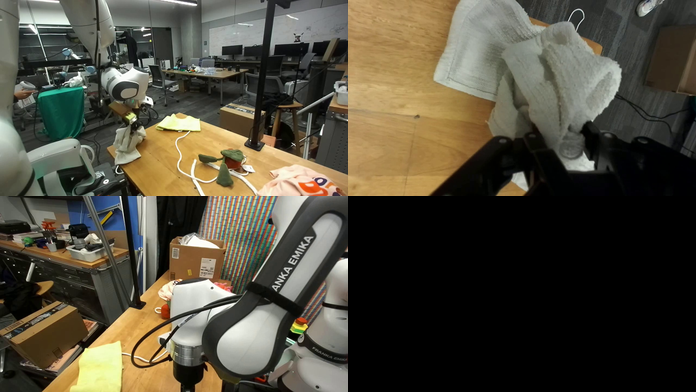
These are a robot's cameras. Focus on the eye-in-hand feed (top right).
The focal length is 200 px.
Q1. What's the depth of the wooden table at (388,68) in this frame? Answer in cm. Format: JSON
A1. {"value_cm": 20.8}

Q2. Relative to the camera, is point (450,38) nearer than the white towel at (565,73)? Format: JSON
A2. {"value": false}

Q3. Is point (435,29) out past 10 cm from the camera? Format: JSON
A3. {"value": true}

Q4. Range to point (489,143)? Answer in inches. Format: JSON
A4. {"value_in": 4.6}

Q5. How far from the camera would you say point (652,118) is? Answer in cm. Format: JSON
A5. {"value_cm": 198.7}

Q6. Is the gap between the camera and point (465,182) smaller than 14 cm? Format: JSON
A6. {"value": true}

